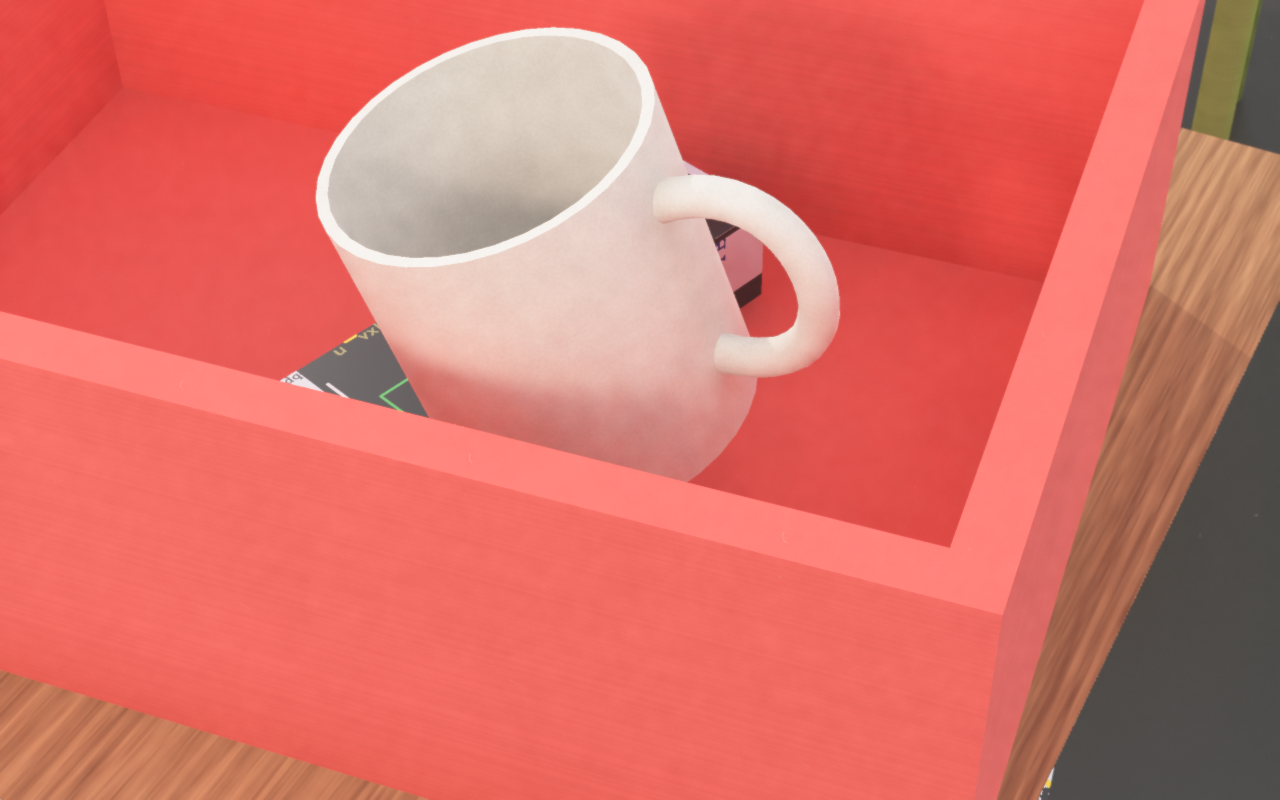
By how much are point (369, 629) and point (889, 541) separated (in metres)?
0.132

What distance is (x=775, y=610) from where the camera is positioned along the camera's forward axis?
429 mm

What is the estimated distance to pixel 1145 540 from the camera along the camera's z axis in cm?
58.4

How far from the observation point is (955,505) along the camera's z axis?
0.590m

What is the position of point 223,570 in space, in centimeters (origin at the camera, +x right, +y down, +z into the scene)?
(-9.8, 4.0, 48.9)

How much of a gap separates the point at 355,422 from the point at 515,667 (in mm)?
69

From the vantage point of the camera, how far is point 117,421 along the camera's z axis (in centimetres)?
46.6

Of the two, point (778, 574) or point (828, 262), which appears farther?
point (828, 262)

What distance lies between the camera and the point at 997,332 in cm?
64.5

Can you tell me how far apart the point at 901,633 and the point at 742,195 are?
0.365 ft

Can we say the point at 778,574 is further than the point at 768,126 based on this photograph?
No

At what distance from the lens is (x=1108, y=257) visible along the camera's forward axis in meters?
0.486

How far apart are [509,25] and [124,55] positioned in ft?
0.515

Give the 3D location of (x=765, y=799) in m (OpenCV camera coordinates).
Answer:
(0.028, 0.090, 0.472)

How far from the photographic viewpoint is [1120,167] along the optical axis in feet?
1.677

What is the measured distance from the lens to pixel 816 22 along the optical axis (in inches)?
24.73

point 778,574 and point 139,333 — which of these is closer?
point 778,574
